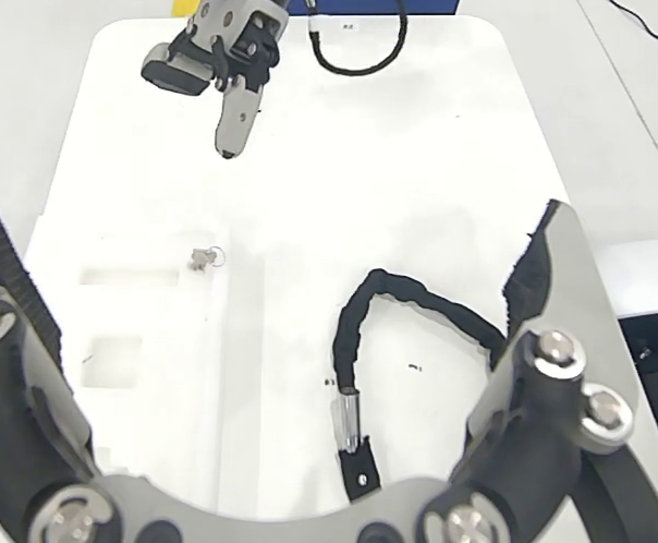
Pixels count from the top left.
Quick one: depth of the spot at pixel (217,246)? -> About 517 millimeters
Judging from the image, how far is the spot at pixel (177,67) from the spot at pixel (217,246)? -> About 200 millimeters
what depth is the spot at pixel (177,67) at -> About 363 millimeters
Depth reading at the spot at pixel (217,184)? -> About 592 millimeters
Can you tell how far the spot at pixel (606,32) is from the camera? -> About 1708 millimeters
